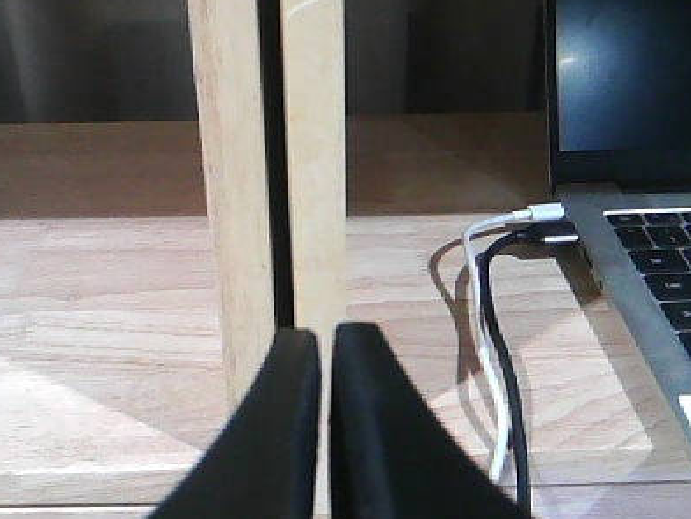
Estimate the camera's range to the point at 690,514.
A: 0.34 m B: 0.70 m
A

Tell me the distance between the camera and the point at 266,23.
A: 0.16 m B: 0.24 m
B

What's the distance from my viewpoint to the point at 574,166?
A: 0.46 m B: 0.94 m
A

What's the camera's distance to the point at 609,426?
A: 0.16 m B: 0.08 m C: 0.34 m
C

Length of the straight line joining the point at 266,23 and the point at 275,449?
A: 0.18 m B: 0.74 m C: 0.37 m
A

